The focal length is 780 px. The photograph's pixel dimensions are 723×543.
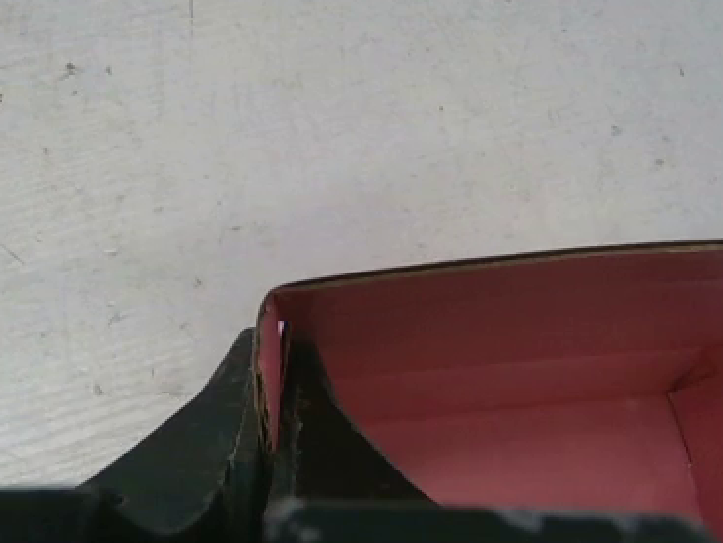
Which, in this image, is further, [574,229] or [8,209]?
[574,229]

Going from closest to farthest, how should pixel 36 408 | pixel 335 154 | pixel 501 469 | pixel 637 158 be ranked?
pixel 36 408 → pixel 501 469 → pixel 335 154 → pixel 637 158

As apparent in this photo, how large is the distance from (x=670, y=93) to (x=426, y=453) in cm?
15.3

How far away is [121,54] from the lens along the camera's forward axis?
235mm

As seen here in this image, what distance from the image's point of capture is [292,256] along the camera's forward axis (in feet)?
0.734

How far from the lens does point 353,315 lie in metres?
0.139

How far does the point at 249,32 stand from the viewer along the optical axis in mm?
247

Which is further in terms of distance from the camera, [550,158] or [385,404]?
[550,158]

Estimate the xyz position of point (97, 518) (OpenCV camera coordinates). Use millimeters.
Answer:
(-13, 12, 37)

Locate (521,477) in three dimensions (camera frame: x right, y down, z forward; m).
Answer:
(0.043, 0.056, 0.216)

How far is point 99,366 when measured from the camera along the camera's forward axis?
7.96 inches

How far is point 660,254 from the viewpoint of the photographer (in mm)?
135

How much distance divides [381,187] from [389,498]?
168 mm

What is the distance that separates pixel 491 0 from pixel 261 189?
0.110 metres

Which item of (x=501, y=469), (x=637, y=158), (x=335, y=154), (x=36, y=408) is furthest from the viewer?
(x=637, y=158)

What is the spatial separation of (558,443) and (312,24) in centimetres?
15.1

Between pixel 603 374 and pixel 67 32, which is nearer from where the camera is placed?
pixel 603 374

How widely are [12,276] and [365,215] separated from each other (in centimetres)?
10.2

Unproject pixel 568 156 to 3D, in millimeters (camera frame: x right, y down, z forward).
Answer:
(66, -37, 254)

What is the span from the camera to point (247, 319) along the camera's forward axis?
21.5 cm

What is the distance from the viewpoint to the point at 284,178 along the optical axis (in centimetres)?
23.2

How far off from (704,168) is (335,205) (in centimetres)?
12.6

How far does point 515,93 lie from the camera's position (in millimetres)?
258
